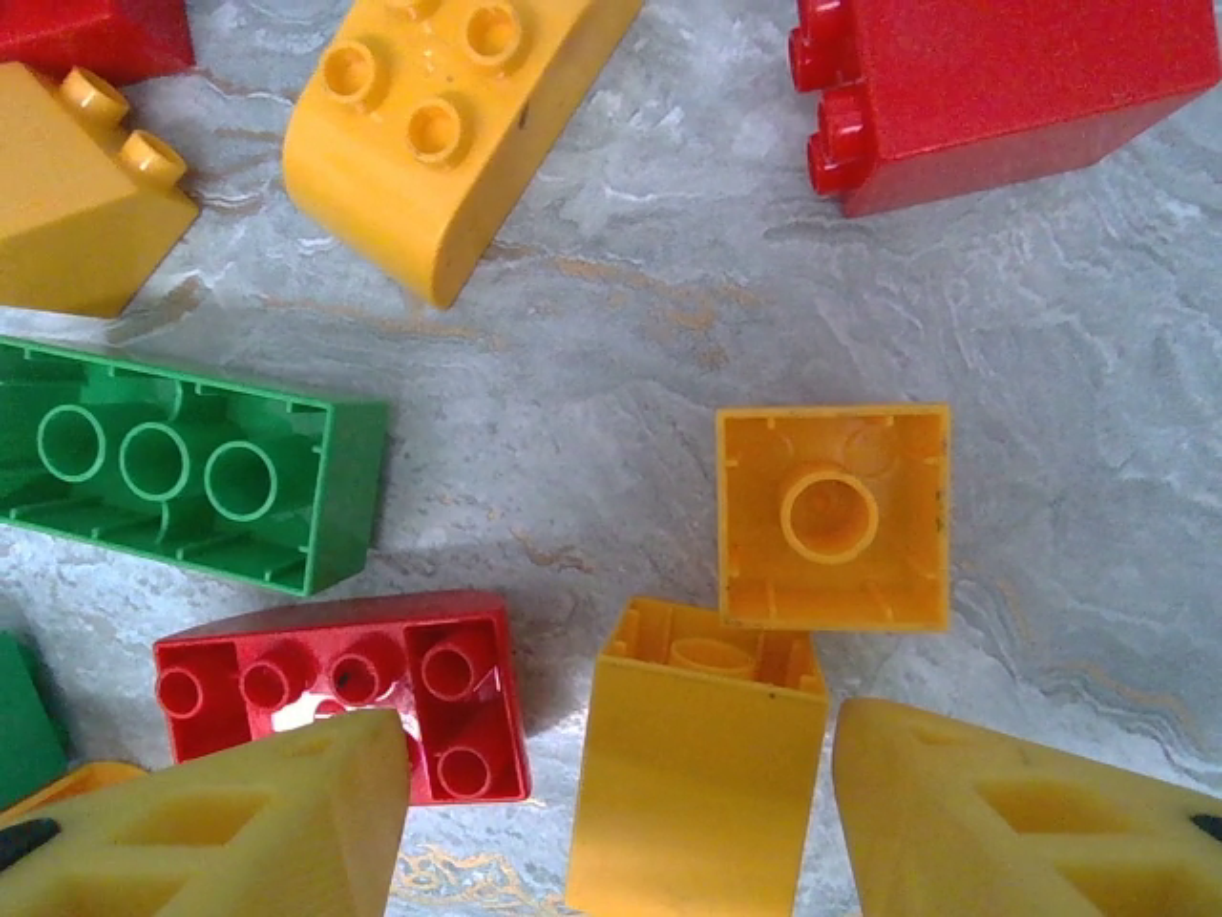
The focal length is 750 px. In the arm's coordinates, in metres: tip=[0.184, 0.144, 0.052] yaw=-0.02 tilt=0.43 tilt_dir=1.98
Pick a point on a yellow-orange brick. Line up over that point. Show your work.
Yellow-orange brick: at (699, 784)
Spot straight below the gripper: (632, 718)
Offset right in the picture ≈ 0.009 m
Offset up in the picture ≈ -0.009 m
Picture right, in the arm's axes = (cos(yaw), sin(yaw)) = (cos(-0.02), sin(-0.02)) = (1.000, -0.020)
Picture up, in the arm's axes = (-sin(yaw), cos(yaw)) = (0.020, 1.000)
Move = offset right * picture right + offset up * picture up = 0.009 * (1.000, -0.020) + (-0.009) * (0.020, 1.000) = (0.009, -0.009) m
New position = tip + move = (0.184, 0.144) + (0.009, -0.009) = (0.193, 0.135) m
Distance to move = sqrt(0.009^2 + (-0.009)^2) = 0.013 m
Lined up before moving (within 0.02 m)? 0.013 < 0.02, so yes
